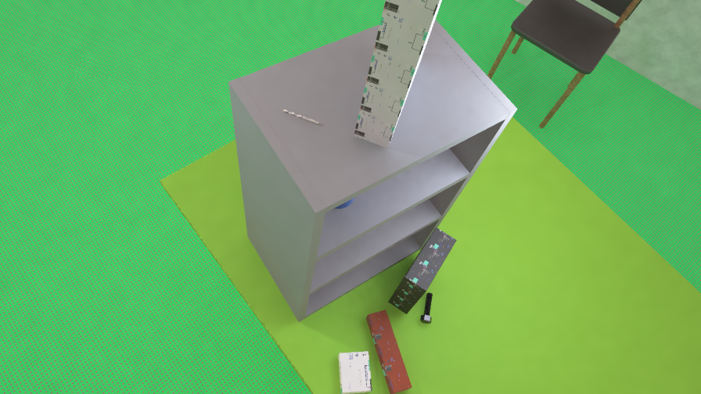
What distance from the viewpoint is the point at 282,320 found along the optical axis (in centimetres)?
124.1

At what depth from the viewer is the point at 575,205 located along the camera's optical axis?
4.969 ft

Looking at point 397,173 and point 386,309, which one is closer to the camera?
point 397,173

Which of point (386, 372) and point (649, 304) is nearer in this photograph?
point (386, 372)

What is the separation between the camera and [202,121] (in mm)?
2474

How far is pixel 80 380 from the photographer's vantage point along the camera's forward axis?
1869mm

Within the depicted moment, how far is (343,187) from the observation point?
73.4 cm

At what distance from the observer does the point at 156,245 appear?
2150 millimetres

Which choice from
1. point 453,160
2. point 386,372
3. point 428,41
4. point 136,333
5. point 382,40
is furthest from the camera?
point 136,333

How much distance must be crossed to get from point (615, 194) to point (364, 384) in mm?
2000

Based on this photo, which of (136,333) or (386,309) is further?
(136,333)

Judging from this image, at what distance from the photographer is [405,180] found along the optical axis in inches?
38.88

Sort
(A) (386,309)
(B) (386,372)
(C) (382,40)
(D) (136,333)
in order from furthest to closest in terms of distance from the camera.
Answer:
1. (D) (136,333)
2. (A) (386,309)
3. (B) (386,372)
4. (C) (382,40)

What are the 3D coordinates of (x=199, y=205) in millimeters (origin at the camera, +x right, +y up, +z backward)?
(-406, -22, -1358)

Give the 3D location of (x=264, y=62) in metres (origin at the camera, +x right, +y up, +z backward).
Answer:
(-0.460, 0.725, -2.703)

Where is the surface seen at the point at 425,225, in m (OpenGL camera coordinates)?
(0.177, -0.067, -1.177)

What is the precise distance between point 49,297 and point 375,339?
1.48m

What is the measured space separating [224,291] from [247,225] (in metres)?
0.94

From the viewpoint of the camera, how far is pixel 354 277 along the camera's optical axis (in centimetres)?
129.9

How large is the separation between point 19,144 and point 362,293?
1891mm

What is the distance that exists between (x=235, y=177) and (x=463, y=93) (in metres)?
0.77

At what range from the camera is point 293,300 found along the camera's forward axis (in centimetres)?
116.7

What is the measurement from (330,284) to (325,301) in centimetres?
4.5
